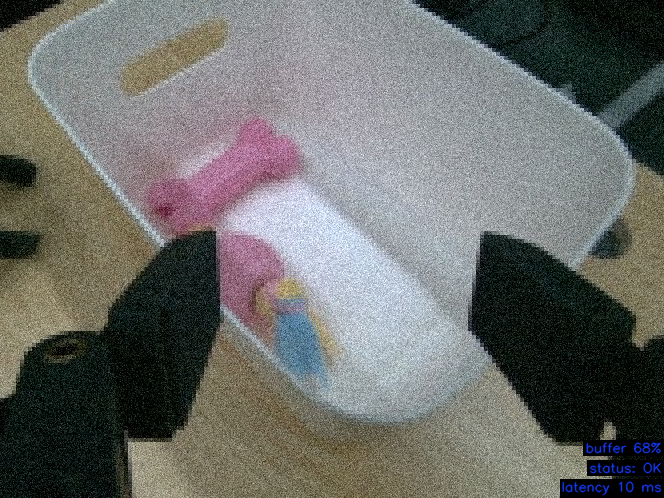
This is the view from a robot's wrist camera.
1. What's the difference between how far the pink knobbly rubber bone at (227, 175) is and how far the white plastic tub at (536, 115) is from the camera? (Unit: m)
0.10m.
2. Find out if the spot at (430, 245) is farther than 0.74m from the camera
Nope.
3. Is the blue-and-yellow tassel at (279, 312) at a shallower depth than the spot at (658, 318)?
Yep.
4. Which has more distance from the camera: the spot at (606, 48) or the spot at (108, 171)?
The spot at (606, 48).
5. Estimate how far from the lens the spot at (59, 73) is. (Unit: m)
0.23m.
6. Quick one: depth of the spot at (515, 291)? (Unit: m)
0.09m.
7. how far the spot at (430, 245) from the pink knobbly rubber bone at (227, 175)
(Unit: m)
0.16m.
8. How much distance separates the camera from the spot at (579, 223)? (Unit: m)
0.22m.
